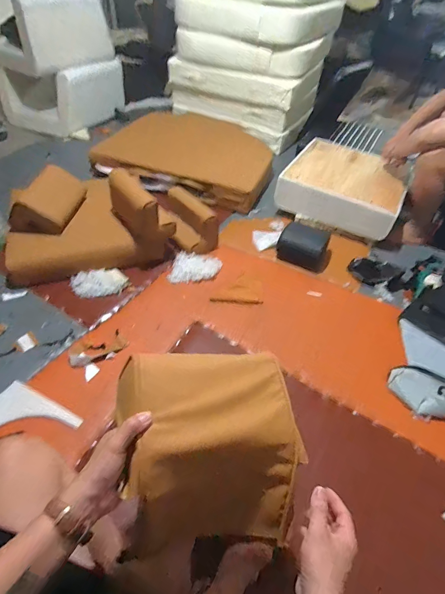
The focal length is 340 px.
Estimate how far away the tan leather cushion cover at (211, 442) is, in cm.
55.5
